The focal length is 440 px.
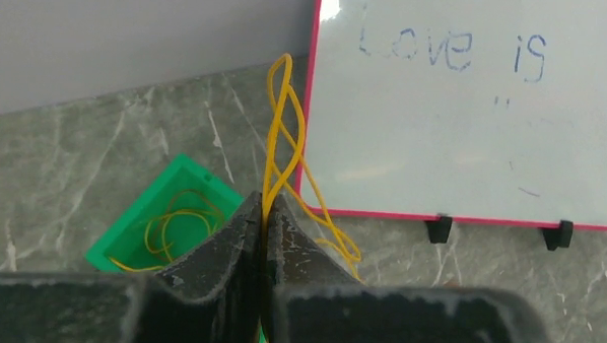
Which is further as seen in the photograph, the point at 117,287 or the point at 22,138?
the point at 22,138

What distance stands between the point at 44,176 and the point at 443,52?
1.396 ft

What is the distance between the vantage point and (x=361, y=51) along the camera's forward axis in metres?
0.433

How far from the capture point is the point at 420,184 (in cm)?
48.3

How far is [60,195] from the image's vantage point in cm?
43.4

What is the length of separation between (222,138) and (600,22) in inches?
16.43

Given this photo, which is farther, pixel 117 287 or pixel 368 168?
pixel 368 168

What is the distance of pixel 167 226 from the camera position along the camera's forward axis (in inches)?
17.28

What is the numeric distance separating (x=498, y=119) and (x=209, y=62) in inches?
13.01

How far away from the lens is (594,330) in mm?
520

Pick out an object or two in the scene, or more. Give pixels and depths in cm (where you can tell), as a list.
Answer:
- yellow cable (283, 108)
- green bin (135, 205): 37.1 cm

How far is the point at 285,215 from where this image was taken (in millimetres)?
121

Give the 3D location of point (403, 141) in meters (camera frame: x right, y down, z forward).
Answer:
(0.105, -0.032, 0.466)

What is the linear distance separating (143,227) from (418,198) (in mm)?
288

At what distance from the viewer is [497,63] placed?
452mm

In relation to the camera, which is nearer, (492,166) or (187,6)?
(187,6)

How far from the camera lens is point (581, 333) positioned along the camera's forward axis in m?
0.514

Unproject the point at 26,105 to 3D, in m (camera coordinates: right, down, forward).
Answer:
(-0.298, -0.071, 0.454)
